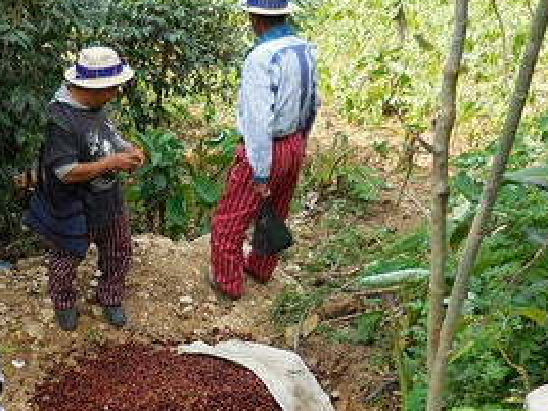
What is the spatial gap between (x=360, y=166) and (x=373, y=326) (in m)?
2.18

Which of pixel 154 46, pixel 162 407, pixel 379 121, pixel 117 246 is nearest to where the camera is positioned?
pixel 162 407

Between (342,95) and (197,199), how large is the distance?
2.06 m

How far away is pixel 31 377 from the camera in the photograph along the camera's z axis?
336 cm

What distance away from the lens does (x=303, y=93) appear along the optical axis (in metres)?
3.82

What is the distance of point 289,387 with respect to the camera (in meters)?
3.19

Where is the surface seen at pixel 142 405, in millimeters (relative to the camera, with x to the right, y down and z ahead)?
(-550, 843, 3045)

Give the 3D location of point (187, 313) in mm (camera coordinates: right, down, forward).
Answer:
(-465, 581, 3973)

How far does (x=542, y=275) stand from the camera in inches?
109

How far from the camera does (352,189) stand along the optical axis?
5372mm

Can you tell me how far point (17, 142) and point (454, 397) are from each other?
2.51m

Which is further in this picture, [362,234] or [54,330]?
[362,234]

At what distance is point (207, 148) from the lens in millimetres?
5761

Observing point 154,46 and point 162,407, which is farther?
point 154,46

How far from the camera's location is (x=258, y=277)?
429 centimetres

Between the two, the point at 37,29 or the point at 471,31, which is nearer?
the point at 37,29

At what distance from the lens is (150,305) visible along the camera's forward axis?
3952mm

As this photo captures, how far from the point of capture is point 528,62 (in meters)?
1.10

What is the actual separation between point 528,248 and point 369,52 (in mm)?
4490

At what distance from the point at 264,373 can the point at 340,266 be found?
128 centimetres

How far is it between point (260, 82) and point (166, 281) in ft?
3.97

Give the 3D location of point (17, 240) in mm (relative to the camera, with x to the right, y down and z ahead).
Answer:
(-1584, 205, 4466)

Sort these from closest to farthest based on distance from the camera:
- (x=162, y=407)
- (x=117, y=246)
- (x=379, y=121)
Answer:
(x=162, y=407) < (x=117, y=246) < (x=379, y=121)
